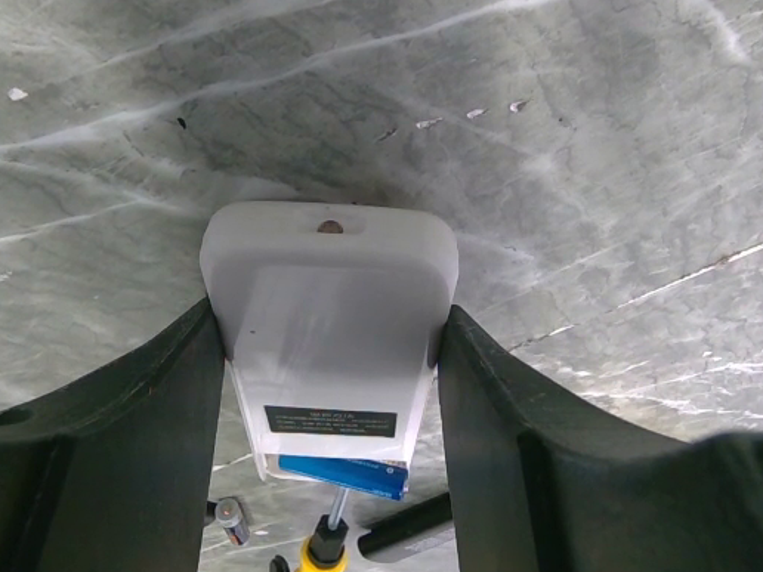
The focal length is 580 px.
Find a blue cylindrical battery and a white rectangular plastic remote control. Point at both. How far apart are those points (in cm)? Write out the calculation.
Blue cylindrical battery: pixel (348, 476), depth ≈ 18.8 cm
White rectangular plastic remote control: pixel (330, 314), depth ≈ 12.6 cm
Offset across the image ≈ 6.1 cm
Depth offset = 18.8 - 12.6 = 6.2 cm
Distance = sqrt(offset across the image^2 + depth offset^2) = sqrt(6.1^2 + 6.2^2) = 8.7 cm
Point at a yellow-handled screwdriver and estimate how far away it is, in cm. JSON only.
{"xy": [321, 568], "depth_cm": 23.0}
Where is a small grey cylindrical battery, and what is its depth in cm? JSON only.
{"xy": [232, 518], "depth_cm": 24.7}
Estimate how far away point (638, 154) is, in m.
0.138
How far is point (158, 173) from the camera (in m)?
0.116
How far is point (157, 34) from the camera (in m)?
0.095
